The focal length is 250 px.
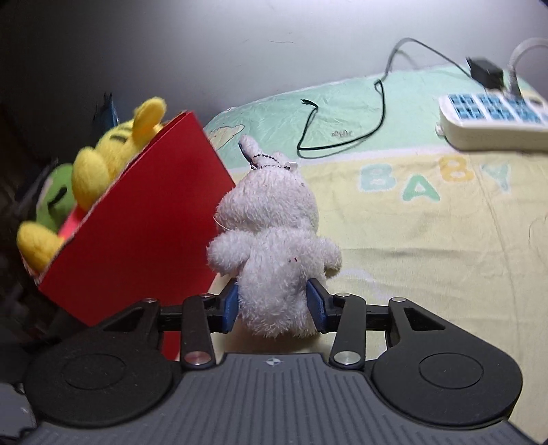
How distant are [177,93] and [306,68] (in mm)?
420

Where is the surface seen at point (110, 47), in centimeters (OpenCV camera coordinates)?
(-58.1, -61.6, 59.8)

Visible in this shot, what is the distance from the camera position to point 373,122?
316 millimetres

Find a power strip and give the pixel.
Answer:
(493,119)

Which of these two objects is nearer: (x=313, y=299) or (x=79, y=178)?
(x=313, y=299)

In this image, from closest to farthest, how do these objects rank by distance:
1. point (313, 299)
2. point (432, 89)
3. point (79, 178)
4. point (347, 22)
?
point (313, 299) → point (79, 178) → point (432, 89) → point (347, 22)

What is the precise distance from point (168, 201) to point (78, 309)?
10.8 cm

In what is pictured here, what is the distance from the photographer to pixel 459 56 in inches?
13.42

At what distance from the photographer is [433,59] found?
0.38 m

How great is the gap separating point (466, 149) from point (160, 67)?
0.81 meters

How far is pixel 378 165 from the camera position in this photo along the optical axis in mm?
249

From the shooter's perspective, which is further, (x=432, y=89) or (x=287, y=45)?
(x=287, y=45)

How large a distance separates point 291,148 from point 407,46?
0.37 m

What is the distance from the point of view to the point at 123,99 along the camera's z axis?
2.540 feet

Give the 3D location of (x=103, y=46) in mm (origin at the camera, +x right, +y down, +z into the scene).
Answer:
(-618, -632, 598)

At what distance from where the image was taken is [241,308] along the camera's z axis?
0.402 feet

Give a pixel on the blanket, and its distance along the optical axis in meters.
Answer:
(428, 239), 0.167 meters

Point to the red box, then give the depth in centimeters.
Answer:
(144,222), 17.0 centimeters

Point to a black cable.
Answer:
(342,143)

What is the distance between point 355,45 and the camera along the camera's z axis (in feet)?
1.42

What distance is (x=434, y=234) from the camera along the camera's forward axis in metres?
0.17
